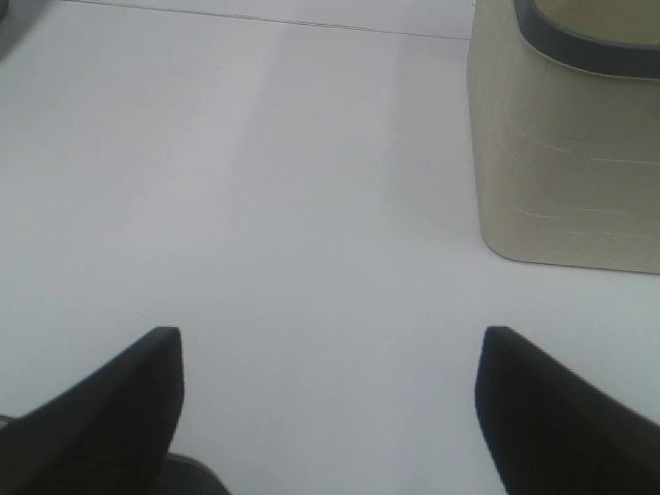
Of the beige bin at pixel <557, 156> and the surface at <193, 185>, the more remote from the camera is the surface at <193, 185>.
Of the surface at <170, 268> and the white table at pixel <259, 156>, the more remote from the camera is the white table at pixel <259, 156>.
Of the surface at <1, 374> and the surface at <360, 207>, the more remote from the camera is the surface at <360, 207>.
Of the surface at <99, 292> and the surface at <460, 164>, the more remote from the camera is the surface at <460, 164>.
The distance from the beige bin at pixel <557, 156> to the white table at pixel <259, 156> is 0.296 meters.
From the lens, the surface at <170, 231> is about 0.466 meters away.
